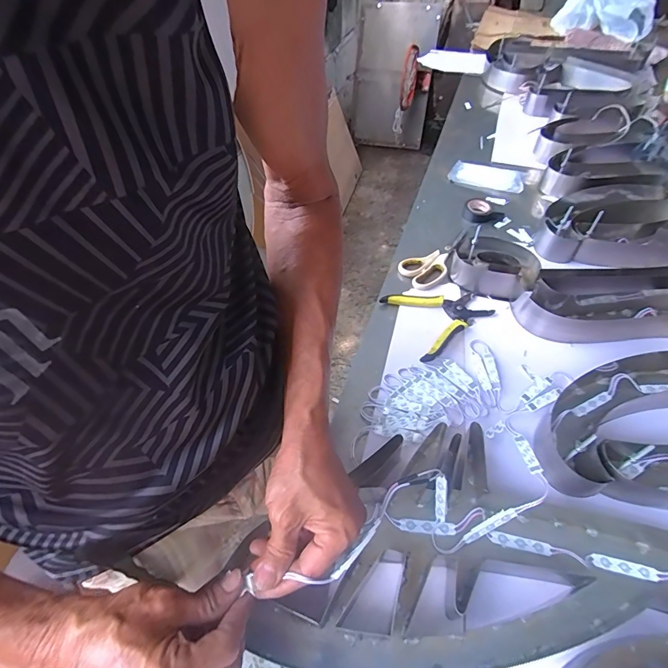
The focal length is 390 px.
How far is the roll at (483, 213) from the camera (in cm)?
78.7
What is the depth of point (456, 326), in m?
0.601
